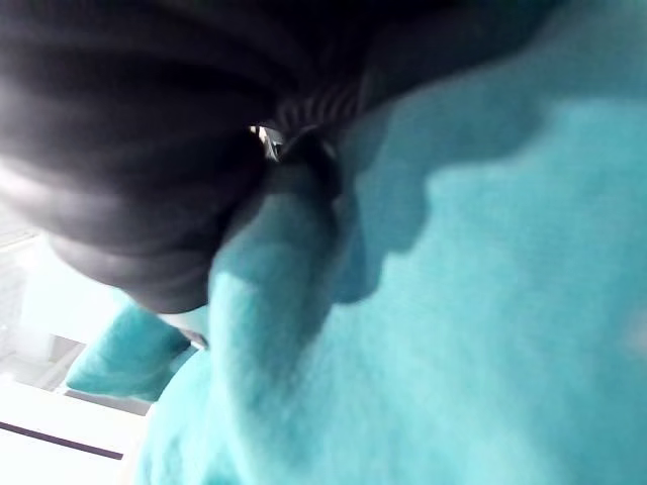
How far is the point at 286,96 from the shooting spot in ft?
0.222

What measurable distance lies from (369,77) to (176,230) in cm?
5.0

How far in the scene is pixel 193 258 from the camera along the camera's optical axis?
0.071 m

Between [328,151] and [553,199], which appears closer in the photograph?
[553,199]

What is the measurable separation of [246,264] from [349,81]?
0.045m

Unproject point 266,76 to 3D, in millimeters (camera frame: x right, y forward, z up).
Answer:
(-8, 59, 33)

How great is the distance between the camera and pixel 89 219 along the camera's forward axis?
0.193 ft

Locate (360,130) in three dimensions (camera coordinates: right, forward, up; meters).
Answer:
(0.011, 0.067, 0.027)

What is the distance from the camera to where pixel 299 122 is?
8.4 cm

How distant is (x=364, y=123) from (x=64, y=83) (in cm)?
4.9

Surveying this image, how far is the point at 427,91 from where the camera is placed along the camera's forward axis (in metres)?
0.061

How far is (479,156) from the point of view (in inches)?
2.16

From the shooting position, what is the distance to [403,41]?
0.202ft

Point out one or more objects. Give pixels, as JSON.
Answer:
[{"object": "teal fabric", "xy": [445, 304]}]

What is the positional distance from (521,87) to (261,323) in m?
0.061

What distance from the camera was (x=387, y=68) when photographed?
6.5cm
